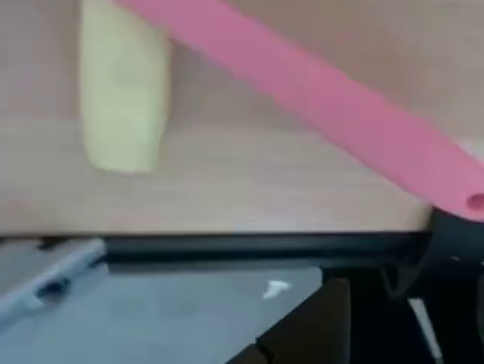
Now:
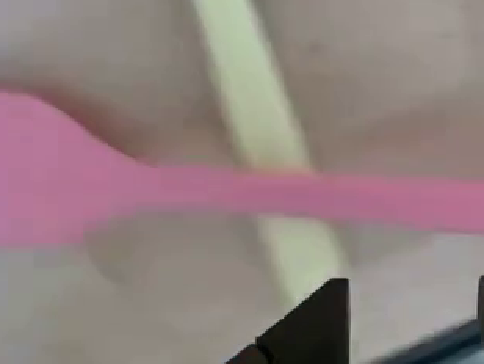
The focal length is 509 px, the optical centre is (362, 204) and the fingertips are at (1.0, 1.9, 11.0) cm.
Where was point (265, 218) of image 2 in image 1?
out of view
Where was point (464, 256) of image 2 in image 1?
[298, 164]
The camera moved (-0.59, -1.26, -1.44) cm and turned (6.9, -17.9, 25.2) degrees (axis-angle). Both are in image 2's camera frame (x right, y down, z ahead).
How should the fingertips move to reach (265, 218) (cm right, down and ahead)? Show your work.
Match in image 1: out of view, so can't triangulate
Depth ≈ 13.7 cm
Right of the camera = (x − centre x) × depth ÷ focal length = (265 − 362) × 13.7 ÷ 509 = -2.6 cm
Down from the camera = (y − centre y) × depth ÷ focal length = (218 − 204) × 13.7 ÷ 509 = 0.4 cm
From the fingertips = (right, down, depth) − fingertips = (-2.6, 0.4, 13.7) − (1.0, 1.9, 11.0) = (-3.6, -1.5, 2.7) cm
Between the fingers? no
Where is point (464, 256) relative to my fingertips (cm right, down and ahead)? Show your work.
Match in image 1: (298, 164)
Lens distortion: small
Corrected for the turn = (298, 164) rotated by (-6.9, 17.9, -25.2) degrees = (456, 220)
Disparity in y = 220 − 256 = -36 px
Pixels from centre = 220 − 204 = 16 px
Depth = (focal length × move down − pixels from centre × move ahead) ÷ disparity = (509 × (-1.26) − 16 × (-1.44)) ÷ (-36) = (-641.34 − (-23.04)) ÷ (-36) = -618.3 ÷ (-36) = 17.2 cm
Right of the camera = (x − centre x) × depth ÷ focal length = (464 − 362) × 17.2 ÷ 509 = 3.4 cm
Down from the camera = (y − centre y) × depth ÷ focal length = (256 − 204) × 17.2 ÷ 509 = 1.8 cm
From the fingertips = (right, down, depth) − fingertips = (3.4, 1.8, 17.2) − (1.0, 1.9, 11.0) = (2.4, -0.1, 6.2) cm
Between the fingers? no
